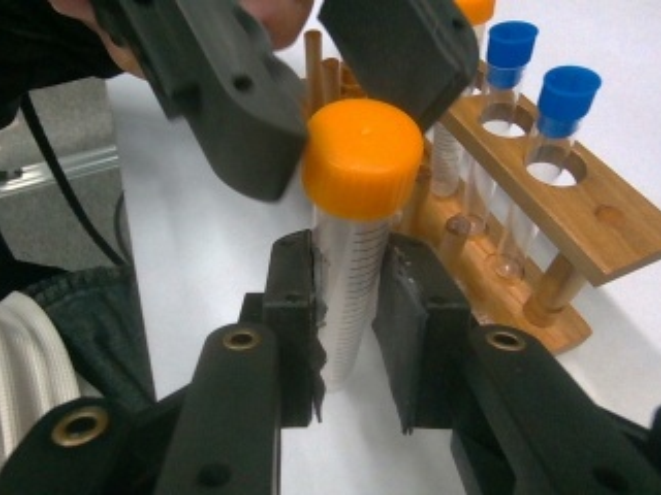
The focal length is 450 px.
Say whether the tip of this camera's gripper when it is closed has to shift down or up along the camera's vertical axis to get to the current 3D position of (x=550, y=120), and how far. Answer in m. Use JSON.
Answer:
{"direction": "up", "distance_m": 0.049}

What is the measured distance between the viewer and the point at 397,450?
0.638ft

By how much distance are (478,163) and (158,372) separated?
0.179m

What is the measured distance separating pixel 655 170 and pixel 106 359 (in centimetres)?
35.9

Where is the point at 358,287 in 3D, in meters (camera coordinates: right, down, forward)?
(0.006, 0.009, 0.097)

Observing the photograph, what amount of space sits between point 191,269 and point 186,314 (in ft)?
0.095

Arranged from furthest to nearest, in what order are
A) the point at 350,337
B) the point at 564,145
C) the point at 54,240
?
the point at 54,240 > the point at 564,145 > the point at 350,337

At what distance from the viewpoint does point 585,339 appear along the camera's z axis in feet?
0.700

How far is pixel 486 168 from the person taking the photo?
0.602ft

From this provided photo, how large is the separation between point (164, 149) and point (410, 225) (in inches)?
7.56

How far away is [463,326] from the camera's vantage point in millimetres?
75

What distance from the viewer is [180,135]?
12.60 inches

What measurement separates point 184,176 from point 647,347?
27.5 centimetres

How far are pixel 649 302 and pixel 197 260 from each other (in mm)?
239

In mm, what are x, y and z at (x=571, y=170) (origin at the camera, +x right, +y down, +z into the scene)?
(93, -30, 179)

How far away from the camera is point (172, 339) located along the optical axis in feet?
0.744

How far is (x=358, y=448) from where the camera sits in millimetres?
195

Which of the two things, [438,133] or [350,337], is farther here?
[438,133]

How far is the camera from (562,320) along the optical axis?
21.3 cm

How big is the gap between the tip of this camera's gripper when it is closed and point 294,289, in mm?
37

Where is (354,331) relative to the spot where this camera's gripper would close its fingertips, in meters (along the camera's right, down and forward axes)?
(0.004, 0.016, 0.009)

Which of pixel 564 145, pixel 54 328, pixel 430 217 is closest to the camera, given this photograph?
pixel 564 145

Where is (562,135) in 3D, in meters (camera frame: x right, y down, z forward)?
(0.079, -0.038, 0.157)

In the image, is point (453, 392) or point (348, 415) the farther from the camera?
point (348, 415)

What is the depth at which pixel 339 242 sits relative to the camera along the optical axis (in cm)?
8.5

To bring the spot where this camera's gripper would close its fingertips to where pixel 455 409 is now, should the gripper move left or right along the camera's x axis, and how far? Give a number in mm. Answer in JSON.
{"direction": "right", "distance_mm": 20}

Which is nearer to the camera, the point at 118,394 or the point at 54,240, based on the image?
the point at 118,394
